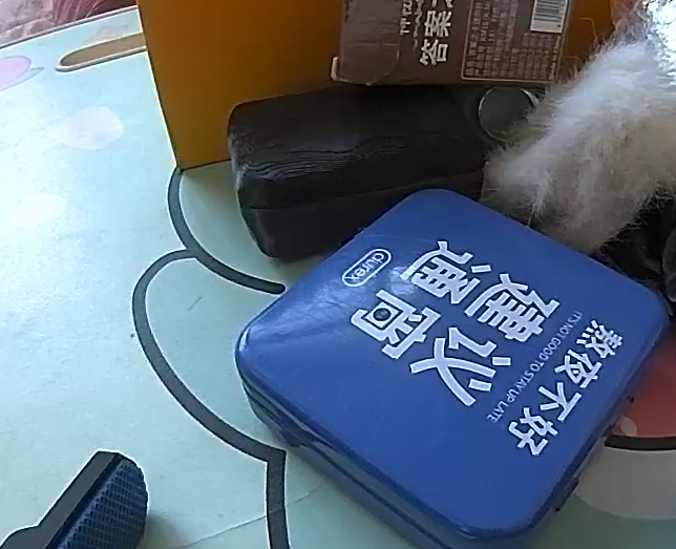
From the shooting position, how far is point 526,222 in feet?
0.48

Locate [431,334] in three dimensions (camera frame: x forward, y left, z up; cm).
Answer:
(11.7, -1.7, -1.1)

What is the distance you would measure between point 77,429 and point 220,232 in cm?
6.8

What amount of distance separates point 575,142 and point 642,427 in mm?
64

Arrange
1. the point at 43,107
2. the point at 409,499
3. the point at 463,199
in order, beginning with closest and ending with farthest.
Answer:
the point at 409,499 < the point at 463,199 < the point at 43,107

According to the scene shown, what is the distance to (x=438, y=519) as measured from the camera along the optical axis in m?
0.10

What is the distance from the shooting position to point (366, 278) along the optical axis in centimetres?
12.7

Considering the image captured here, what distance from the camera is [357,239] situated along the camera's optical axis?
135 millimetres

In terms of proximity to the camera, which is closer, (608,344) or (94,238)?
(608,344)

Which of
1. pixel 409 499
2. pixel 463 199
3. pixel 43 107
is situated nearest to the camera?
pixel 409 499

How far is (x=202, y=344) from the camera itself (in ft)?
0.48

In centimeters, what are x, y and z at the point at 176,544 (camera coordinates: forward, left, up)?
(11.3, 3.2, -5.2)

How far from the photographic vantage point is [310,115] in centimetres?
16.3

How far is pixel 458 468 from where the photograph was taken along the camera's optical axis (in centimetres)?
9.9

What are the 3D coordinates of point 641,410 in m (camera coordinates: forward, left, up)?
(0.126, -0.066, -0.030)

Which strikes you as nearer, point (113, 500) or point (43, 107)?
point (113, 500)

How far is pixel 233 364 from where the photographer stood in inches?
5.61

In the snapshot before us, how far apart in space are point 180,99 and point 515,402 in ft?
0.42

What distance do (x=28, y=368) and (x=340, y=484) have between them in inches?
3.29

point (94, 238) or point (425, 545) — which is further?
point (94, 238)

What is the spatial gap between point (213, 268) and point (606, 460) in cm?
10.6

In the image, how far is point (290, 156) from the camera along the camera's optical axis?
0.15 metres

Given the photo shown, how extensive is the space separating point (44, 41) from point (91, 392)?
22.1cm
